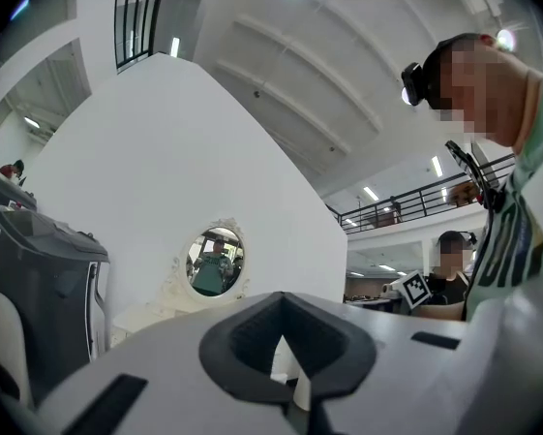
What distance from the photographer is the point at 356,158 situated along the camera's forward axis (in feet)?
15.522

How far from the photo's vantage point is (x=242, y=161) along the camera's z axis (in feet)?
4.875

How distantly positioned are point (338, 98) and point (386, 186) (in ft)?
11.078

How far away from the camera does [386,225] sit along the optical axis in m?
3.253

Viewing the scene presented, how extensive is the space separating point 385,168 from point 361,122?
1760 millimetres

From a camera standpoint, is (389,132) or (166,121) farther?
(389,132)

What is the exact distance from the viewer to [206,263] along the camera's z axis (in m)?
1.107

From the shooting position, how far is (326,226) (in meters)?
1.921

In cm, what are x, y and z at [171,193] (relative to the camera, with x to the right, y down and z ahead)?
(-81.6, -20.1, 107.3)

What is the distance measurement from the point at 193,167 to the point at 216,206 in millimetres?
429

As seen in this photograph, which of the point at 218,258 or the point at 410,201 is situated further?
the point at 410,201

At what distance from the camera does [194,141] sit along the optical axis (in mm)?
1266

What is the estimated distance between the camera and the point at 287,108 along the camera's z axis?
4.218m

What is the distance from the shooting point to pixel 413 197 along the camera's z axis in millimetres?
2812

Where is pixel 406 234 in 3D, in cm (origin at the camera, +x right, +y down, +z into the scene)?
(302.9, 37.6, 254.8)

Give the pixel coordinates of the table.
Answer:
[150, 315]

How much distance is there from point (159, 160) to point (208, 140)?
1.694 feet

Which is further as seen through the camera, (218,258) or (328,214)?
(328,214)
